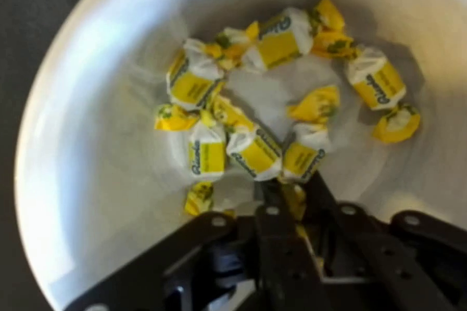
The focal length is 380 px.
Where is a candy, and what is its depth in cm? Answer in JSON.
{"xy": [397, 126], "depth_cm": 15.1}
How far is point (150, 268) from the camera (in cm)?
9.8
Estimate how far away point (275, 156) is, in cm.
15.3
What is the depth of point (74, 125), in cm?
11.6
